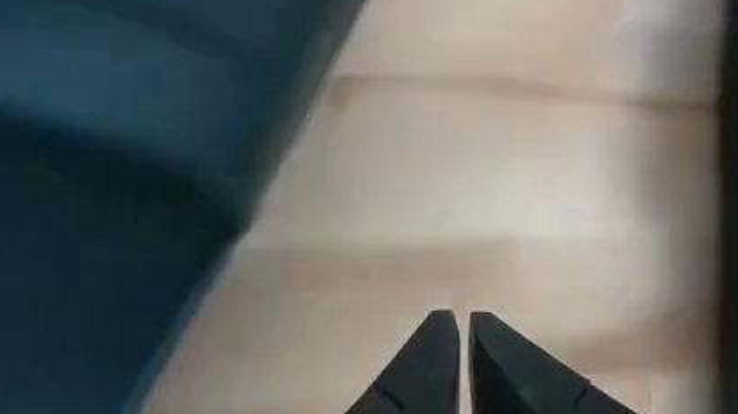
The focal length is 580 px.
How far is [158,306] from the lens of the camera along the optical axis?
15.1cm

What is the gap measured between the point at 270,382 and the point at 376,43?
0.324 ft

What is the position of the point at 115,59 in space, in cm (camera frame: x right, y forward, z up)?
(-6.0, 14.7, 3.5)

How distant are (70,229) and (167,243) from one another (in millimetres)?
22

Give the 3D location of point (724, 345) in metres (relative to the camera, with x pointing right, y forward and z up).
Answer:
(0.115, 0.174, -0.045)

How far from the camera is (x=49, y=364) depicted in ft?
0.485

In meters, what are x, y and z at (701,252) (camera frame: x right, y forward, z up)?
(0.107, 0.177, -0.015)

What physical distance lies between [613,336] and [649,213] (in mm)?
40

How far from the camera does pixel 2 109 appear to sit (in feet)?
0.473

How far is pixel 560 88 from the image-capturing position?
0.169 metres

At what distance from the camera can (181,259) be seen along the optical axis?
0.495 ft

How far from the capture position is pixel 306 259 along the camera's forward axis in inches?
6.43

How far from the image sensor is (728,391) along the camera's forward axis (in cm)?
17.2

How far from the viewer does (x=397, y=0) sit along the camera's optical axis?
0.163m

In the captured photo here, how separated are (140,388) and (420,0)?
0.418ft

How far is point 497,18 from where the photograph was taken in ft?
0.545

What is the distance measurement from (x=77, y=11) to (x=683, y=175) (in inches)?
6.86

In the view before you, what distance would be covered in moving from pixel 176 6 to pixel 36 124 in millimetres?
43
